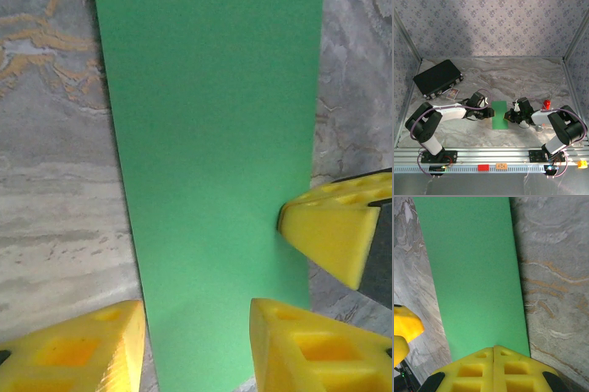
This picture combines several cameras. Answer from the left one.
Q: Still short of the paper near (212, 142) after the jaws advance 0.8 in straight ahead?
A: yes
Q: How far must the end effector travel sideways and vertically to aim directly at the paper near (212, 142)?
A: right: 0.2 in; up: 1.4 in
